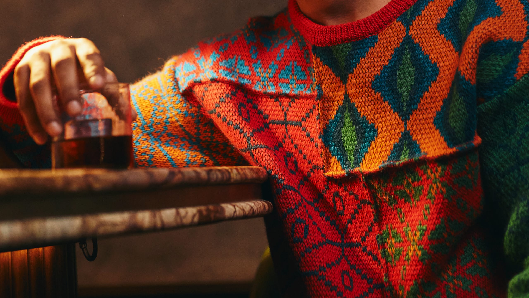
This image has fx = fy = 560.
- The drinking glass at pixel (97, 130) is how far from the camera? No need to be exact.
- 58 cm
